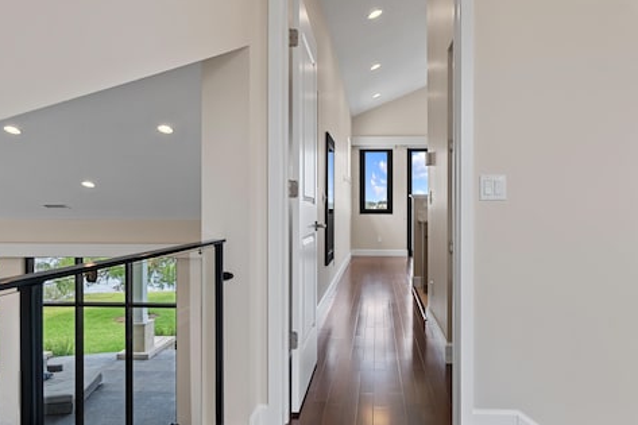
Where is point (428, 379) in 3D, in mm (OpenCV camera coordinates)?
(668, 1017, 2802)

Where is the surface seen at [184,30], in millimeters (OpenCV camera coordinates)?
(-413, -564, 1507)

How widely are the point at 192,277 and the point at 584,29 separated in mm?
2001

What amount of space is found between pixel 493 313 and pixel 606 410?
66 cm

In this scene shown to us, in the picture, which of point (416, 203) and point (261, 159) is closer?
point (261, 159)

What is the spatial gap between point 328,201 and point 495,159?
285 cm

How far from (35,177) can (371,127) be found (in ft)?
21.4

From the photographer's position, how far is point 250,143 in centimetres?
206

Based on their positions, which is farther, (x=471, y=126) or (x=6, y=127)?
(x=6, y=127)

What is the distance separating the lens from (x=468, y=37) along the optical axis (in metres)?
2.08

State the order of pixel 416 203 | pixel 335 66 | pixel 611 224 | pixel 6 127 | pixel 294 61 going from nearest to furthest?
pixel 611 224 < pixel 294 61 < pixel 6 127 < pixel 335 66 < pixel 416 203

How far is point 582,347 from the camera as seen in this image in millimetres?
2025

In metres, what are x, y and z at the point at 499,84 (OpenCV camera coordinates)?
(0.82, -0.58, 2.07)

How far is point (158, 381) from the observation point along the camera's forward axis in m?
1.76

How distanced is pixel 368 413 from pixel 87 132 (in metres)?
2.97

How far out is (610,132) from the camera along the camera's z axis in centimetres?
200

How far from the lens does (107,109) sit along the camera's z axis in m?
3.52

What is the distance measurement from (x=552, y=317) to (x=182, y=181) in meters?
3.57

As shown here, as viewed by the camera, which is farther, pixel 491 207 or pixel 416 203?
pixel 416 203

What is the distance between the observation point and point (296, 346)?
2.39 metres

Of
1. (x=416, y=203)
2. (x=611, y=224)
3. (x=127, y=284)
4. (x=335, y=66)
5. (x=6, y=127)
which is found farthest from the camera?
(x=416, y=203)

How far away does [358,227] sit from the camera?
393 inches

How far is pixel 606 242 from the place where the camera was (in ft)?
6.60
